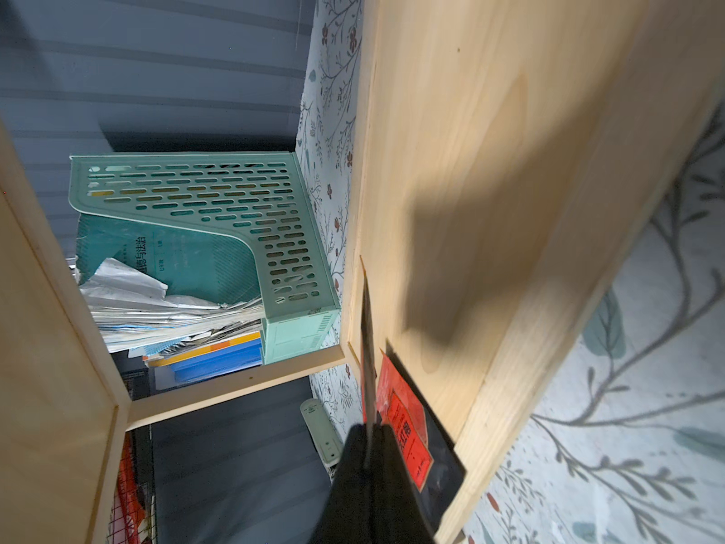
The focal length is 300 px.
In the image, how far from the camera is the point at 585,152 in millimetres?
81

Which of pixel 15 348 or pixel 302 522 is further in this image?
pixel 302 522

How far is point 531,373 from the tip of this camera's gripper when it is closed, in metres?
0.060

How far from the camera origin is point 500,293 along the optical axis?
0.384ft

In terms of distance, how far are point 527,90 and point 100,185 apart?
18.24 inches

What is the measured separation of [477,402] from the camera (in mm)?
137

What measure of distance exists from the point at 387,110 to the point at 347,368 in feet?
0.984

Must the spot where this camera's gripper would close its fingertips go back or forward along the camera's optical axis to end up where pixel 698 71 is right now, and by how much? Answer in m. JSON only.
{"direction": "back", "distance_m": 0.037}

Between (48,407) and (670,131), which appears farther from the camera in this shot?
(48,407)

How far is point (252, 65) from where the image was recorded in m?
0.391

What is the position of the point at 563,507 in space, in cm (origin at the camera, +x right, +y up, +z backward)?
(8.9, -9.6, -13.2)

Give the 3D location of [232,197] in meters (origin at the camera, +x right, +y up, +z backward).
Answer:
(-0.174, 0.094, -0.417)

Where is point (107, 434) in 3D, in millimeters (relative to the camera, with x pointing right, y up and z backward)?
(-172, -103, -216)

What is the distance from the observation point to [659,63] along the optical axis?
0.064 meters

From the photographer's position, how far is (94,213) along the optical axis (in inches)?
14.15

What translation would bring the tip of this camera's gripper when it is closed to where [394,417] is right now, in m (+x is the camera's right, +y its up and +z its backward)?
(0.018, -0.046, -0.119)

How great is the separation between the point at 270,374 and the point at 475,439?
204mm

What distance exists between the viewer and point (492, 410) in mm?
129

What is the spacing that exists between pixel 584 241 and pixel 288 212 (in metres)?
0.389

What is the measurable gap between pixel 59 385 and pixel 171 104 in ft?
1.202

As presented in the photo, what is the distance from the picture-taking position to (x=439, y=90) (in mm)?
133

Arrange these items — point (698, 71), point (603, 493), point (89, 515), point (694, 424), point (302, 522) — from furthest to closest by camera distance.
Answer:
point (302, 522), point (89, 515), point (603, 493), point (694, 424), point (698, 71)

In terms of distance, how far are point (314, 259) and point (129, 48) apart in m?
0.295

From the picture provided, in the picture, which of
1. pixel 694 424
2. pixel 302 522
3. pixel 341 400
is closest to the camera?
pixel 694 424

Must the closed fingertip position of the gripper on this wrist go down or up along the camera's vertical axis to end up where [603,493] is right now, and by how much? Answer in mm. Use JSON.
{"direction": "down", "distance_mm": 30}

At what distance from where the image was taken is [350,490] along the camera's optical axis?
0.066m
